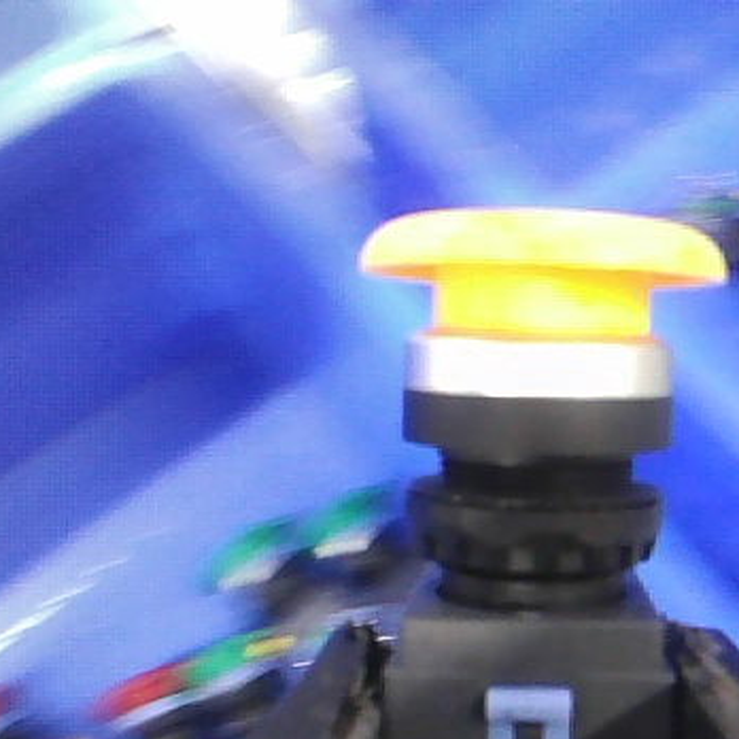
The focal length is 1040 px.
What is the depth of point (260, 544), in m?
0.418
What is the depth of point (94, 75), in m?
0.353
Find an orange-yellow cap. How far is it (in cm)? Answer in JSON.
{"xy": [514, 275], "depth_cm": 10.2}
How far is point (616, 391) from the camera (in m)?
0.104
